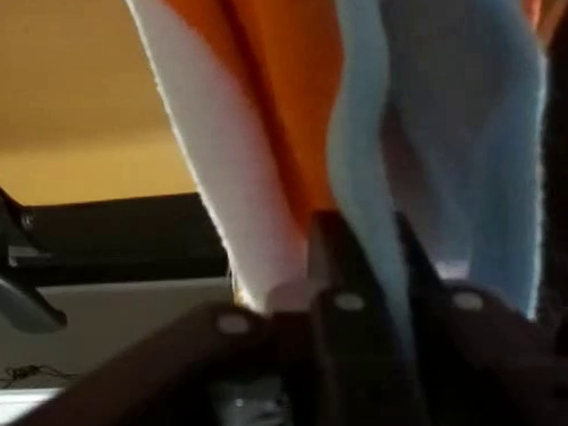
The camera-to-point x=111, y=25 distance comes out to 0.916 meters.
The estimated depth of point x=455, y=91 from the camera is 0.175 meters.
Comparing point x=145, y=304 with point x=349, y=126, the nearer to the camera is point x=349, y=126.
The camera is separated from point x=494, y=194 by 0.171 meters.
